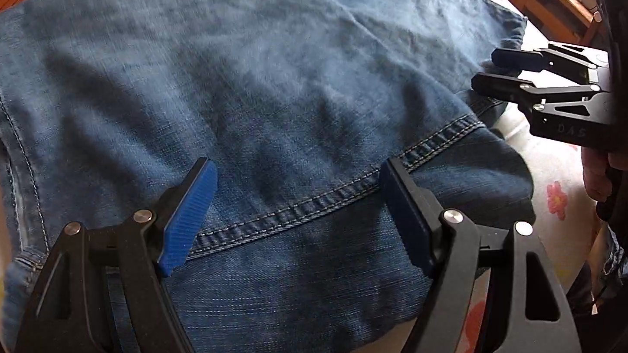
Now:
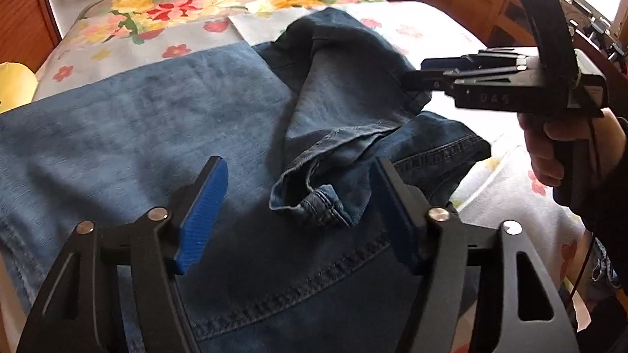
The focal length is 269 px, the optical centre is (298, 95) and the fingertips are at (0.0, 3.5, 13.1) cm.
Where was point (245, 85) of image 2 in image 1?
out of view
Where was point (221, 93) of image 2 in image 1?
out of view
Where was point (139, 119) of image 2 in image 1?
[177, 9]
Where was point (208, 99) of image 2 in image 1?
out of view
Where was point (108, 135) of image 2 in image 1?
[142, 20]
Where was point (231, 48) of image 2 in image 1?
out of view
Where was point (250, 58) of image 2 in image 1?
out of view
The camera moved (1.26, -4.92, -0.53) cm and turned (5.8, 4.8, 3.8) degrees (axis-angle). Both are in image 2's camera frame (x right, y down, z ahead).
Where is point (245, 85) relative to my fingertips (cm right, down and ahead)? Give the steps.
Match in image 1: out of view, so can't triangulate
Depth by eye ≈ 19.7 cm
Right of the camera = (x - centre x) * depth / focal length = (245 - 298) * 19.7 / 269 = -3.9 cm
Down from the camera = (y - centre y) * depth / focal length = (85 - 95) * 19.7 / 269 = -0.7 cm
Offset = (right, down, depth) - fingertips = (-3.9, -0.7, 19.7) - (0.0, 3.5, 13.1) = (-3.9, -4.2, 6.6) cm
Is that point where the fingertips would close? no
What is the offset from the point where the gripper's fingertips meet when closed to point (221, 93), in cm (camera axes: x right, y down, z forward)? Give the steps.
Match in image 1: out of view, so can't triangulate
Depth by eye ≈ 18.7 cm
Right of the camera = (x - centre x) * depth / focal length = (221 - 298) * 18.7 / 269 = -5.4 cm
Down from the camera = (y - centre y) * depth / focal length = (93 - 95) * 18.7 / 269 = -0.1 cm
Offset = (right, down, depth) - fingertips = (-5.4, -0.1, 18.7) - (0.0, 3.5, 13.1) = (-5.4, -3.6, 5.6) cm
Is that point where the fingertips would close? no
